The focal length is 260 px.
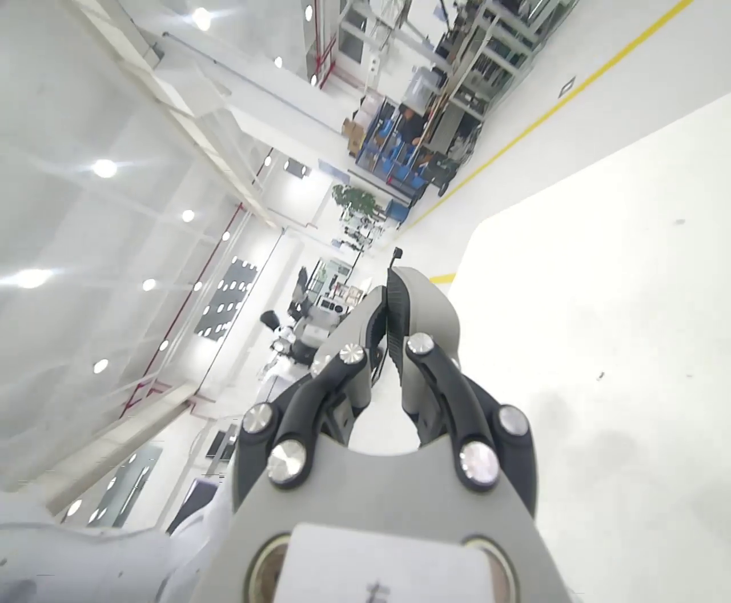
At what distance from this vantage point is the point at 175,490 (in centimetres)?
537.2

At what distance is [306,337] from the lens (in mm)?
419

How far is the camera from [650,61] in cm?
136.7

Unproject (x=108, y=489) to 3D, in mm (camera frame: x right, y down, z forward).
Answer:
(-5595, 4164, 5061)

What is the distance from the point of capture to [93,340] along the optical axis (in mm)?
4646

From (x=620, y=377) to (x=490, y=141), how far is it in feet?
11.498

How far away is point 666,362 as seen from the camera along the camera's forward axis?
0.260m

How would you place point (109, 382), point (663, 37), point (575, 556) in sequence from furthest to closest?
point (109, 382), point (663, 37), point (575, 556)

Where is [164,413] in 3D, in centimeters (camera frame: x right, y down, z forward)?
(-508.3, 301.0, 582.1)

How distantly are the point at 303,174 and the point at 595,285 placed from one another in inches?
308.14

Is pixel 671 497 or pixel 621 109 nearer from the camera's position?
pixel 671 497

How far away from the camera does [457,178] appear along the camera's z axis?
3681 millimetres

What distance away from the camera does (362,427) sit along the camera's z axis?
8.933ft

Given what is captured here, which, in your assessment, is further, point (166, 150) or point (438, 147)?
point (166, 150)

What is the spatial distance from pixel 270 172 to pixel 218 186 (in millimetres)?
1365

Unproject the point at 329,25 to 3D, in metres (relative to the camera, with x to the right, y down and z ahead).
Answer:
(-1.370, -6.030, 5.998)

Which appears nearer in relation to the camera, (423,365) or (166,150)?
(423,365)

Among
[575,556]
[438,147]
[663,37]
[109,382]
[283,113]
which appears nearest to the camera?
[575,556]

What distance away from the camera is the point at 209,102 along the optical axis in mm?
4324

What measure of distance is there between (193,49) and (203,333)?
6.016m

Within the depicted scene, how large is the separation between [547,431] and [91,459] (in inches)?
307.56

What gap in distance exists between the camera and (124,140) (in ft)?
13.572

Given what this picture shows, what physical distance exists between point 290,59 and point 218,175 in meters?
3.114
